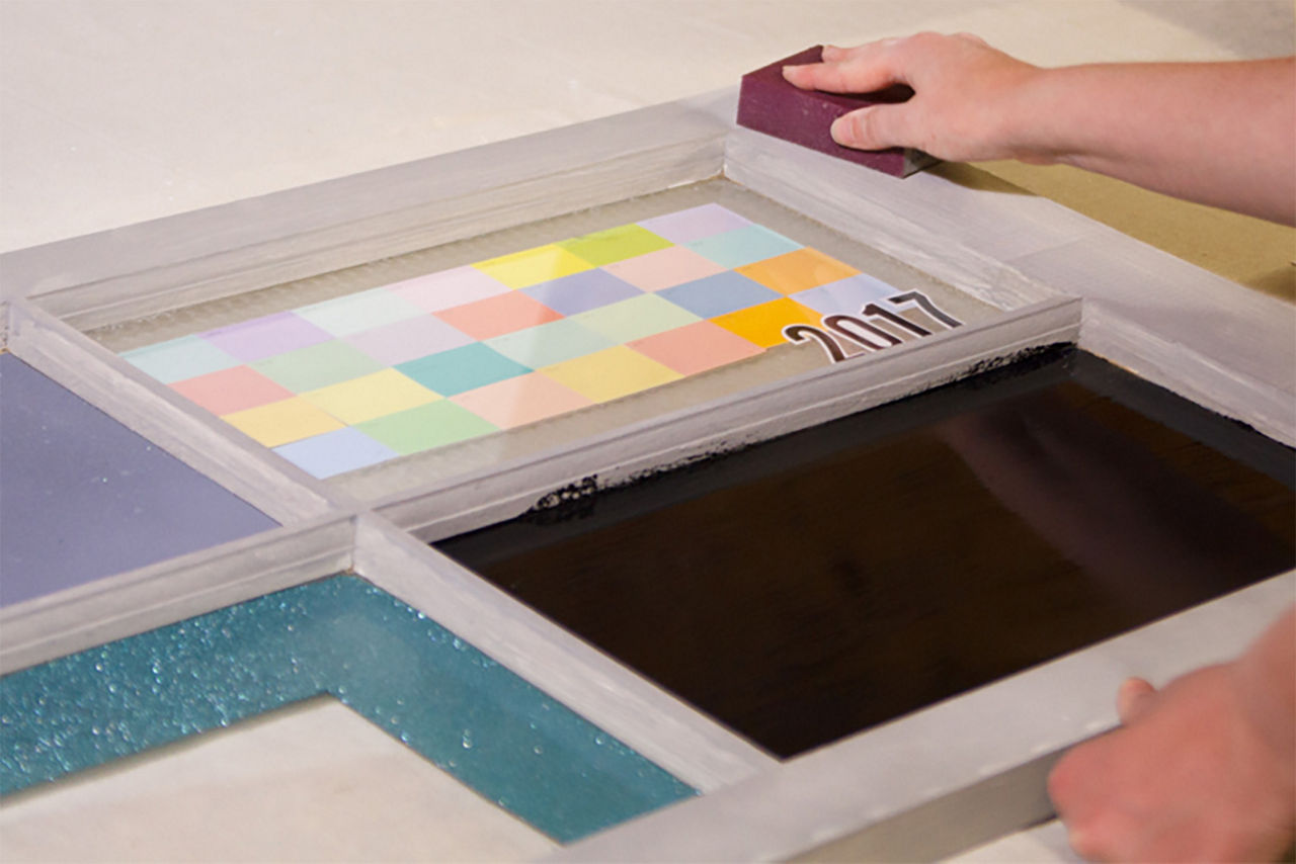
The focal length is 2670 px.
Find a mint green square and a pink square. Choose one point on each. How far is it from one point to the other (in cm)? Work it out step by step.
Mint green square: at (425, 428), depth ~ 127.3 cm
Pink square: at (519, 401), depth ~ 130.2 cm
Gap across the image ~ 4.6 cm
Depth gap = 130.2 - 127.3 = 2.9 cm
Straight-line distance = sqrt(gap across the image**2 + depth gap**2) = sqrt(4.6**2 + 2.9**2) = 5.4 cm
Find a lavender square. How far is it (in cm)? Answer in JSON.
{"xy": [408, 340], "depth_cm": 134.5}
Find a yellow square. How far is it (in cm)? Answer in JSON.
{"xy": [611, 373], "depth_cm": 133.0}
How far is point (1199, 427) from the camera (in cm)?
131.9
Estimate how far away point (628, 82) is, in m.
1.874
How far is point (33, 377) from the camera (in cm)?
129.3
